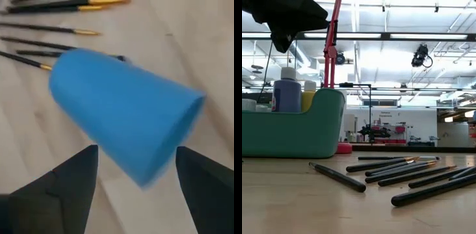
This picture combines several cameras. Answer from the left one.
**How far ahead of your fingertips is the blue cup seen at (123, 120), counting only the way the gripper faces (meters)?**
0.029 m.

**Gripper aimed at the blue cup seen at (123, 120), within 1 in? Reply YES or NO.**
YES.

